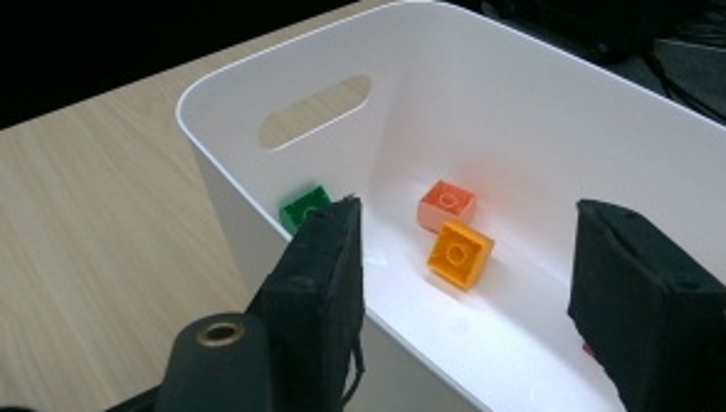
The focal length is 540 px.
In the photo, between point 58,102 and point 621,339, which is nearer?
point 621,339

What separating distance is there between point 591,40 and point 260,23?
1.143 metres

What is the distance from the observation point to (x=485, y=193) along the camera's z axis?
0.371m

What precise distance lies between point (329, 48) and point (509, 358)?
0.686 feet

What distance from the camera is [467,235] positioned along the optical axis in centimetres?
33.1

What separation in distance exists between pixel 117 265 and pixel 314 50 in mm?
203

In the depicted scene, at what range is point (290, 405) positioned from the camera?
0.246ft

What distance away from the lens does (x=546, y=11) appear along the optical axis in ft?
5.740

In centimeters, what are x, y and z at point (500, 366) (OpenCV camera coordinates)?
(8.1, 9.4, 30.7)

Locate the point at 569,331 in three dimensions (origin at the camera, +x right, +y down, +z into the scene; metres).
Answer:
(0.127, 0.078, 0.318)

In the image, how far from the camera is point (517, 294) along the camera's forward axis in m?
0.340

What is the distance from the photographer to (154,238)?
398mm

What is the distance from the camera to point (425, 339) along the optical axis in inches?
12.71

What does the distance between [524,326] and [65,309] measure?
0.288 m

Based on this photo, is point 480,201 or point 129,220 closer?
point 480,201

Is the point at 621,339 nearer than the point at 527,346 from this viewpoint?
Yes

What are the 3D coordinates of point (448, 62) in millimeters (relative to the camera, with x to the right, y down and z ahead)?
(55, -92, 340)

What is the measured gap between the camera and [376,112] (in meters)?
0.359

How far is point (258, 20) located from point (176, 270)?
0.825 metres

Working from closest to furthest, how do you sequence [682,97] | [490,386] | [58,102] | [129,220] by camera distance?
[490,386] < [129,220] < [58,102] < [682,97]

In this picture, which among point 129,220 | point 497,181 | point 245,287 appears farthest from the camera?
point 129,220

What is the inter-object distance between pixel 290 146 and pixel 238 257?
0.244ft

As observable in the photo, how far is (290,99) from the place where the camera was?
0.309m
